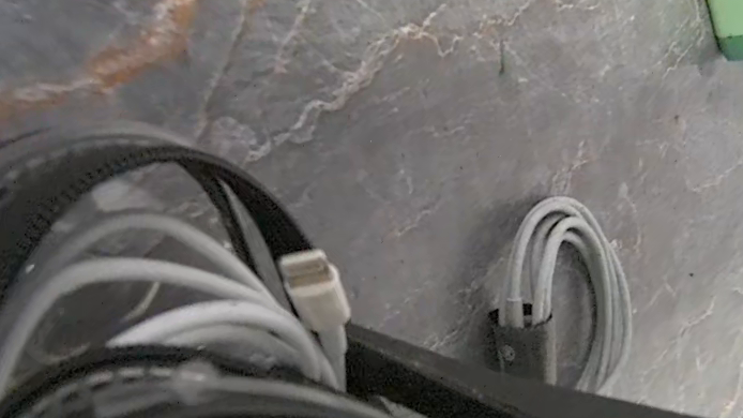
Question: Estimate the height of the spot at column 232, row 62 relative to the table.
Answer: Its height is 0mm.

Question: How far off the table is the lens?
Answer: It's 139mm up.

